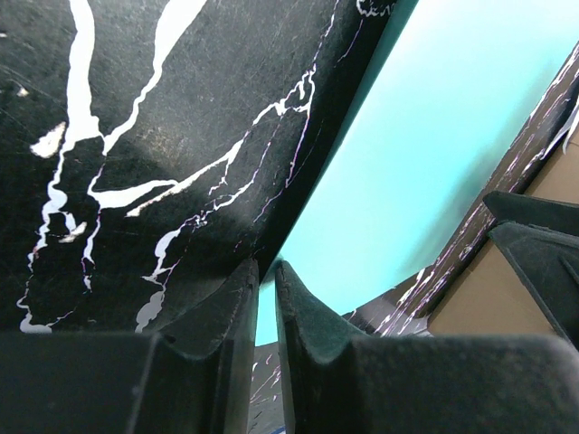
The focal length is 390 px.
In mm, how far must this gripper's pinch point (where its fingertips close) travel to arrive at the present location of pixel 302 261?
31

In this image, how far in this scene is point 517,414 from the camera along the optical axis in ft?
0.100

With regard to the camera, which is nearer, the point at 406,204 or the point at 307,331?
the point at 307,331

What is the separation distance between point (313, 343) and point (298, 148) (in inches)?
2.89

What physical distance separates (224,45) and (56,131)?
0.132ft

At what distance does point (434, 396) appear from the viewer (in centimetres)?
3.1

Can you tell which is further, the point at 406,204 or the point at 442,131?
the point at 406,204

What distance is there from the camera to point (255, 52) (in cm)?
9.4

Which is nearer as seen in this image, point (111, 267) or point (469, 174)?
point (111, 267)

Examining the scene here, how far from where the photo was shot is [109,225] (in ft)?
0.303

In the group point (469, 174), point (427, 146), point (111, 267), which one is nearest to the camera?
point (111, 267)

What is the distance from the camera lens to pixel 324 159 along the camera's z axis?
0.145 m

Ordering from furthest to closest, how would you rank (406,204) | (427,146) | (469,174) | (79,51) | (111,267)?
(469,174) > (406,204) > (427,146) > (111,267) > (79,51)

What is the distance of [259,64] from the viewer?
0.320 ft

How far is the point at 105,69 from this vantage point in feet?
0.235

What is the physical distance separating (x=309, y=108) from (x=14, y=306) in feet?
0.313

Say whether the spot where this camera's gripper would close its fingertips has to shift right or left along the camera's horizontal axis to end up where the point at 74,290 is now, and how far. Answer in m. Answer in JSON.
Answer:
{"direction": "left", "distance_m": 0.044}

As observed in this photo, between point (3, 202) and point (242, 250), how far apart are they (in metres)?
0.080

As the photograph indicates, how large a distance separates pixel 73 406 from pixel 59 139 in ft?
0.196

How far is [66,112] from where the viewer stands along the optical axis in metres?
0.071

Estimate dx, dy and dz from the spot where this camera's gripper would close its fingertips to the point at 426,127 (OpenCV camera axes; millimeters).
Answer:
(75, -62, 40)

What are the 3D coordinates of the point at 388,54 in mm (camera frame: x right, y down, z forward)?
(32, -54, 131)

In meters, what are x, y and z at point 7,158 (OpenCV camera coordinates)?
(-0.051, -0.011, 0.068)

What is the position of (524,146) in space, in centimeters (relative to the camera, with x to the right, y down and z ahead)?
(22.4, -6.7, 38.4)

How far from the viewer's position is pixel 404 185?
213 millimetres

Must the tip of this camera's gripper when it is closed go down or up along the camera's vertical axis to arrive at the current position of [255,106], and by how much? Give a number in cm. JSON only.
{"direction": "up", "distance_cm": 4.9}

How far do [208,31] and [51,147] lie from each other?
40 millimetres
